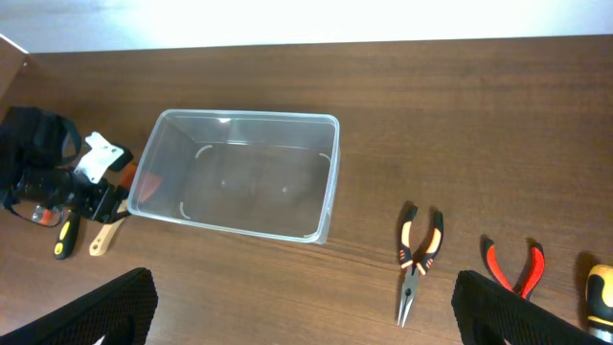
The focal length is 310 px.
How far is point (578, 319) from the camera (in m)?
0.376
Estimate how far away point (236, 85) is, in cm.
65.2
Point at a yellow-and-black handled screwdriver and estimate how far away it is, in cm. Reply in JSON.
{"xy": [597, 314], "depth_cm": 36.0}
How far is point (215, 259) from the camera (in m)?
0.520
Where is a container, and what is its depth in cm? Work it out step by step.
Position in the image: (243, 164)
Endpoints: (226, 231), (243, 111)
Apparent span = √((243 - 226)² + (231 - 111)²) = 121 px
Real span ≈ 20.6 cm
Depth = focal length × real span / apparent span = 310 × 20.6 / 121 = 52.8 cm
